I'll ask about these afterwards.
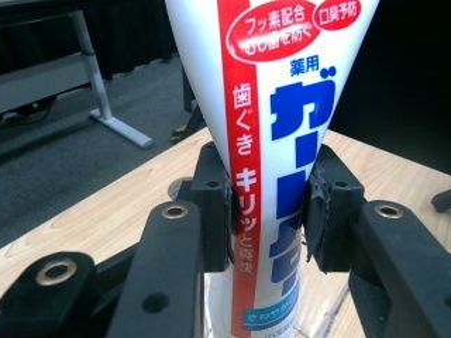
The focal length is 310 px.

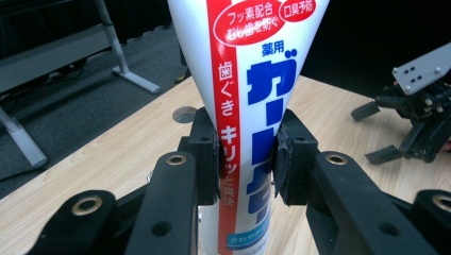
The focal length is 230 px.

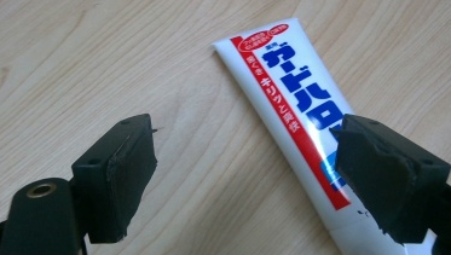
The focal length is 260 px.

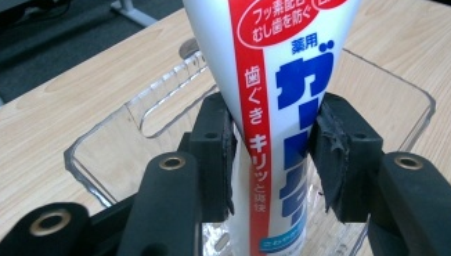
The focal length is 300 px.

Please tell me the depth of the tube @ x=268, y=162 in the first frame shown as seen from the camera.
0.3 feet.
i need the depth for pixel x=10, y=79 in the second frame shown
4.1 feet.
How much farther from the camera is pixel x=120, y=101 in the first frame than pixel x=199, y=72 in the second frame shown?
6.3 feet.
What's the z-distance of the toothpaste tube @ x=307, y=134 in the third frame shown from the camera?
0.4 feet.
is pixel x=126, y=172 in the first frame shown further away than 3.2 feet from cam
Yes.
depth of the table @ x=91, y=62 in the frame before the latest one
0.6 feet.
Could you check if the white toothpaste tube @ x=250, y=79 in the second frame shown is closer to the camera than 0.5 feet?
Yes.
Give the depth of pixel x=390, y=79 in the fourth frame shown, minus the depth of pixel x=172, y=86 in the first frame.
-6.8 feet.
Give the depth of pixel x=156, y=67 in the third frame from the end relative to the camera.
6.2 feet.
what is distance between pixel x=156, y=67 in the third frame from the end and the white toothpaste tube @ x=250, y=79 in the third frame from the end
6.4 feet.
